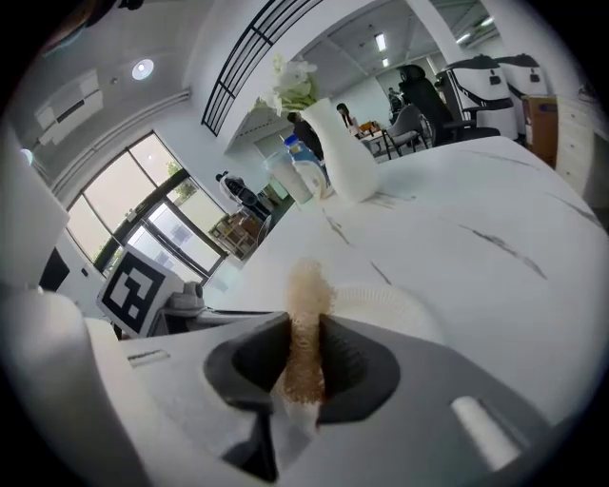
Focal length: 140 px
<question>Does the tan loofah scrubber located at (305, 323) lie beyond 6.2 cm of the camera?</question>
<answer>yes</answer>
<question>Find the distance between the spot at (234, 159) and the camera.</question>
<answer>Close to 375.5 cm.</answer>
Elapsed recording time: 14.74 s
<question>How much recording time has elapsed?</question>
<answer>14.74 seconds</answer>
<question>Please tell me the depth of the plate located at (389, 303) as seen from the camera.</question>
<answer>Roughly 11.6 cm.</answer>
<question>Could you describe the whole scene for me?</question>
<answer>A gripper with dark fingers is holding a tan, rough-textured item over a white marbled table. A white vase of flowers and a blue-capped bottle stand farther back on the table. Behind them is a bright, high-ceilinged room with chairs, a few people and large glass doors.</answer>
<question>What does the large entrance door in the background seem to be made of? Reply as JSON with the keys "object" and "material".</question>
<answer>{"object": "entrance door", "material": "glass panes in a dark frame"}</answer>
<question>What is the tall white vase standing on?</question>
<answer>The vase is standing on a white table with dark marble-like veins.</answer>
